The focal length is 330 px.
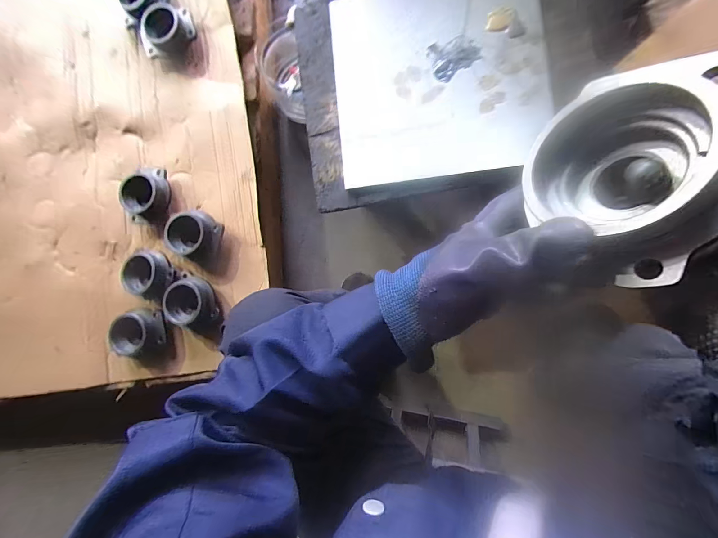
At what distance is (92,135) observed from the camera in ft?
2.578

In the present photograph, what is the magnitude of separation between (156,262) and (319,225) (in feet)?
1.155

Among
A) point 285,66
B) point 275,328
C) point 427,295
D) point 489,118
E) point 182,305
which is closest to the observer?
point 427,295

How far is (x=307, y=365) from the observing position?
0.744 ft

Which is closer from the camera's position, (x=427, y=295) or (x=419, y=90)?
(x=427, y=295)

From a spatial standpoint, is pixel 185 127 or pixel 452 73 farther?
pixel 185 127

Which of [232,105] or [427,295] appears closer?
[427,295]

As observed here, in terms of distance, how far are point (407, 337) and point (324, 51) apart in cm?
50.9

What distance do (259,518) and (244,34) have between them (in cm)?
86.8

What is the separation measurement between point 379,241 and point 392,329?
0.605 metres

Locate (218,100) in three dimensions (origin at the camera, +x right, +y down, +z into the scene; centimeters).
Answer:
(-29.9, -35.9, 70.5)

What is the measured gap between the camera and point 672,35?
402mm

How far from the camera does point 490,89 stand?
1.543ft

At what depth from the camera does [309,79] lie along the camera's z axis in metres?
0.523

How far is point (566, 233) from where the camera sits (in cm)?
16.3

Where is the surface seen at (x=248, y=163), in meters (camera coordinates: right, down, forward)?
(-0.232, -0.221, 0.695)

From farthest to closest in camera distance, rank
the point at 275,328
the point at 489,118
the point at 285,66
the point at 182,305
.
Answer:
the point at 285,66
the point at 182,305
the point at 489,118
the point at 275,328

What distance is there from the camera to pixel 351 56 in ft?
1.655

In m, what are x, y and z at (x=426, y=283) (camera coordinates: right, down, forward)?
(0.043, 0.009, 0.208)

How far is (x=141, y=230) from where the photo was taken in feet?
2.478

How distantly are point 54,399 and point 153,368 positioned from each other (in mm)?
242

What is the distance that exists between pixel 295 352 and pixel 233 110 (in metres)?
0.647

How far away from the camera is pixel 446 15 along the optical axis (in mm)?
490
